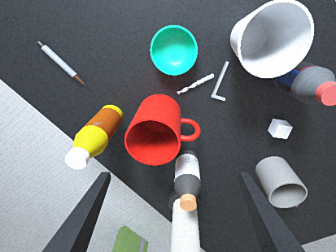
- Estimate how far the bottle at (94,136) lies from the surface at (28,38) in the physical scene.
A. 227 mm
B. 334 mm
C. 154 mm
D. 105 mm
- A
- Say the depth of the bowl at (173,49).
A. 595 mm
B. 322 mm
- B
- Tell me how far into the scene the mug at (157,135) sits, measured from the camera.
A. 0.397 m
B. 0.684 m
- A
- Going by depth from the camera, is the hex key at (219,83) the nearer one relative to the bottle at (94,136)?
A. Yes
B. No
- B
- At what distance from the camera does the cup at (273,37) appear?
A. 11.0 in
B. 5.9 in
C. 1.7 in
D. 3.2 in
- A
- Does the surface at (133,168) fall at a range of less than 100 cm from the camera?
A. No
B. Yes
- B
